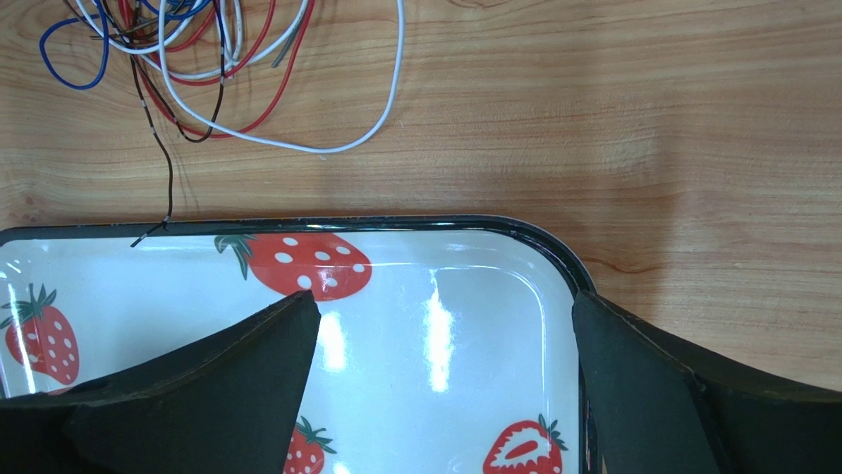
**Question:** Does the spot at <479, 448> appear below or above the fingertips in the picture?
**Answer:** below

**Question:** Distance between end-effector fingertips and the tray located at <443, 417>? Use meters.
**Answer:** ~0.085 meters

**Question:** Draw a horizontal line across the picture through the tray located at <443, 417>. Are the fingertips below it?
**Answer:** no

